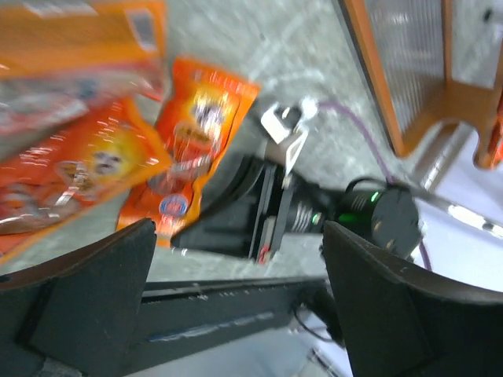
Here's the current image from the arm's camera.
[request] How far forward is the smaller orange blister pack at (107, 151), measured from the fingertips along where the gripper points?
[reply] 8.2 cm
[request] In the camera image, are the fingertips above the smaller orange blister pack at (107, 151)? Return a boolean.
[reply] false
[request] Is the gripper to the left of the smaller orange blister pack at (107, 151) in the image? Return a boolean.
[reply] false
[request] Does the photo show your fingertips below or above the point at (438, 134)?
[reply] below
